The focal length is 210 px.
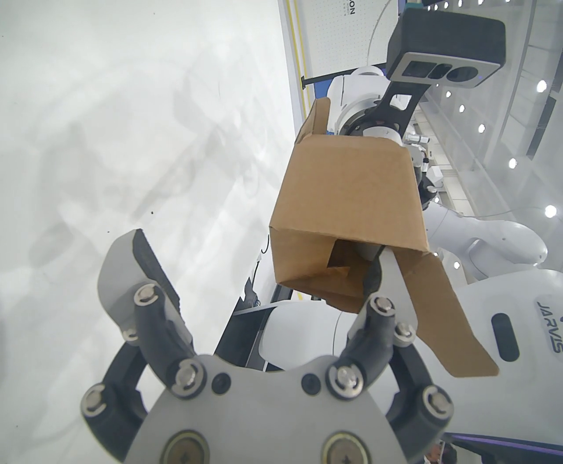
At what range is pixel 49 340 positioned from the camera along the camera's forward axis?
0.437 ft

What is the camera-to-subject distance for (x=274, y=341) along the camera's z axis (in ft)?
1.650

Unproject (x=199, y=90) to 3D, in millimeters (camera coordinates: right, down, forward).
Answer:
(-87, -180, 254)

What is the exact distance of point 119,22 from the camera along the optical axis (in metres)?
0.158

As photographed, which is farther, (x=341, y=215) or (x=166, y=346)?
(x=341, y=215)

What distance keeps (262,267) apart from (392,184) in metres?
1.752

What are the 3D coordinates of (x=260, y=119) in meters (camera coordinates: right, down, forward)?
(-0.017, -0.233, 0.417)

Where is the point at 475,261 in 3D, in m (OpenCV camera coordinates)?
(0.470, 0.058, 0.453)

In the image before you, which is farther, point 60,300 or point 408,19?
point 60,300

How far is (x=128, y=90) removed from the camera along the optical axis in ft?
0.572

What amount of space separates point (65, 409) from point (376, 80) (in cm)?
45.7

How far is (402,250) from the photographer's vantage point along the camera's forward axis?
0.110m

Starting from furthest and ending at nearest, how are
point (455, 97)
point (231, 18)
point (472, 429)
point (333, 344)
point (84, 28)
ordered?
1. point (455, 97)
2. point (333, 344)
3. point (231, 18)
4. point (472, 429)
5. point (84, 28)

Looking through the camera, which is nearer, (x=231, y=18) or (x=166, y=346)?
(x=166, y=346)

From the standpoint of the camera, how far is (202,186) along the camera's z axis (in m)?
0.277

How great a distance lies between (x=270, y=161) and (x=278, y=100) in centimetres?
15.5

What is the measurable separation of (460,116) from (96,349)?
288.88 inches

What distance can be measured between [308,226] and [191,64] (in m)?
0.258

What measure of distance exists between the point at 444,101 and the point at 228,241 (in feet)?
25.425

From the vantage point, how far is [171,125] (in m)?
0.221

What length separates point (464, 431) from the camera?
0.821 ft

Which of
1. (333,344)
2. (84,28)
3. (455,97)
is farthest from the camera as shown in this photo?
(455,97)

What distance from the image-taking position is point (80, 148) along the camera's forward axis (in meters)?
0.146
